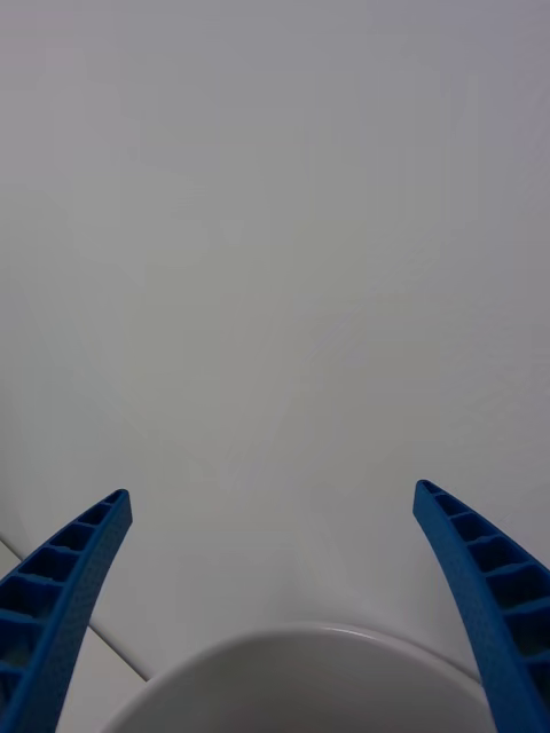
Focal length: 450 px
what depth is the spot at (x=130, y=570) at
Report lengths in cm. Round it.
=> 40 centimeters
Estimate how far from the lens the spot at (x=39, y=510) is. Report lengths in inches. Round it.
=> 20 inches
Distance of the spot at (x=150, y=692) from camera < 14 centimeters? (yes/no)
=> no
